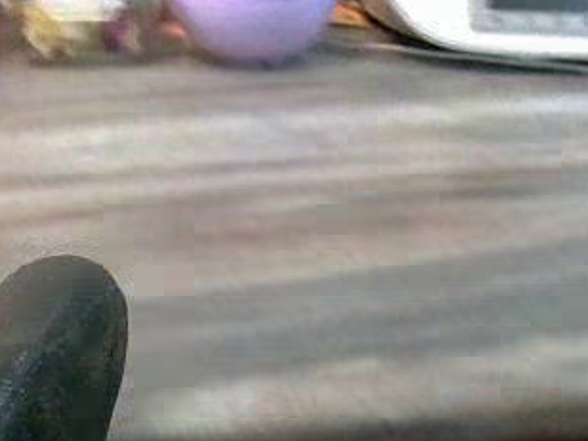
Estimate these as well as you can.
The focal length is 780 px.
How much distance separates the camera from the spot at pixel 189,84, in centimeters? Roughly is fine. Answer in JSON.
Answer: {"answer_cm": 56}
closer to camera: the spot at pixel 212,266 or the spot at pixel 375,52? Answer in JSON.
Answer: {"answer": "spot at pixel 212,266"}
I want to know how far the spot at pixel 461,18 is from the camera. (Unit: centimeters) Roughly is fine. Answer in JSON.
Answer: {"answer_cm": 62}
Estimate how far from the lens the spot at pixel 336,438 is. (Unit: centimeters) Roughly is fine. Answer in JSON.
Answer: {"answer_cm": 25}
How far is the spot at pixel 336,438 to the spot at pixel 461,18, in centimeters? Roughly is fine. Answer in JSON.
Answer: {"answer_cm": 45}
Next: depth of the spot at pixel 380,98 minus depth of the spot at pixel 409,428. (Unit: centimeters) Roughly is fine. Answer in JSON.
Answer: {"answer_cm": 30}
The spot at pixel 380,98 and the spot at pixel 212,266: distance, in centimeters? Roughly is fine. Answer in JSON.
Answer: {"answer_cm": 26}
